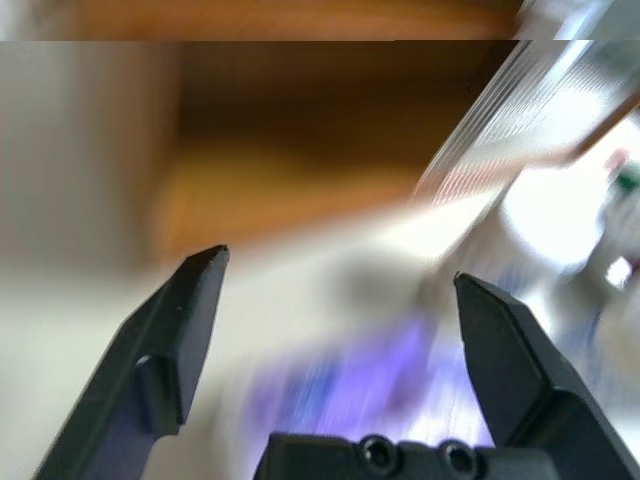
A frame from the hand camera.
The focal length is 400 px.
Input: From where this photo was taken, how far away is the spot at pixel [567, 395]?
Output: The spot at pixel [567, 395] sits about 7.0 centimeters away.
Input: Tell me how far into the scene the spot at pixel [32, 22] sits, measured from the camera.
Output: Close to 16.8 centimeters.
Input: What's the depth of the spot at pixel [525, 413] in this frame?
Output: It's roughly 7.5 centimeters from the lens.
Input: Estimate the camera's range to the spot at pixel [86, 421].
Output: 5.7 centimeters from the camera.
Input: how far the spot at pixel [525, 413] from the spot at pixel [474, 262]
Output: Around 16.2 centimeters.
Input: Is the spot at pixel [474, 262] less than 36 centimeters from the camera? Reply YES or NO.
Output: YES
